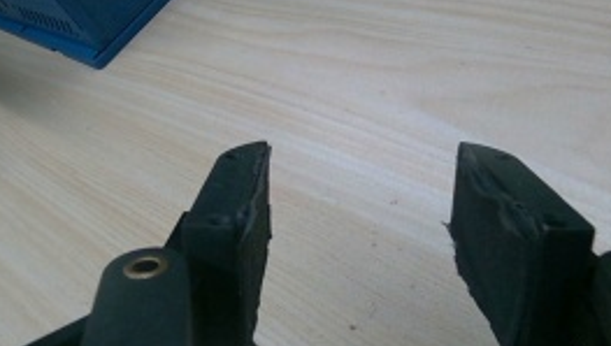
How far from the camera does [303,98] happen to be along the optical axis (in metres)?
0.21

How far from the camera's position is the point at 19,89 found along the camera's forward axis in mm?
282

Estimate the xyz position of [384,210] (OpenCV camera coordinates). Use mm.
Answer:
(27, 12, 171)

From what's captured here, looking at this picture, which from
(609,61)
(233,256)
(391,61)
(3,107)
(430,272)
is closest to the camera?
(233,256)

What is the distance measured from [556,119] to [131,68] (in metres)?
0.20

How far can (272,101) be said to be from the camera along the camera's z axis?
8.50 inches

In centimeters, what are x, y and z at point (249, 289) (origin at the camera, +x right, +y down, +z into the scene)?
(-0.9, 1.8, 8.0)

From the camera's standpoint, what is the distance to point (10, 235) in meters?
0.22

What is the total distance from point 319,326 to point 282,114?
90mm

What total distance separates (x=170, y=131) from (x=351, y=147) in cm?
8.5

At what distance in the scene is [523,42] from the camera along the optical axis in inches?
7.54

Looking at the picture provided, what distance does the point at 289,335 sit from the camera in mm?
157

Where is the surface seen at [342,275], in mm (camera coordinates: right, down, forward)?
(12, 32, 163)

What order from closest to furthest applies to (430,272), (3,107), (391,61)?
(430,272)
(391,61)
(3,107)

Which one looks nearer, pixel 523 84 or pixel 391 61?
pixel 523 84

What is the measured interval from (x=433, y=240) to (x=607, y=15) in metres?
0.11

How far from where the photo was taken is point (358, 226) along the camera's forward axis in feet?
0.56

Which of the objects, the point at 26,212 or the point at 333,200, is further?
the point at 26,212

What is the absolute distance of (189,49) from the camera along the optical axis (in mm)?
254

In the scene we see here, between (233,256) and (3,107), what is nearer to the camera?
(233,256)

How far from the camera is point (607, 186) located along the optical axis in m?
0.15

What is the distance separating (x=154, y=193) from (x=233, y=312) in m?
0.14

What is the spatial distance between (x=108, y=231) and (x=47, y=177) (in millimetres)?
54
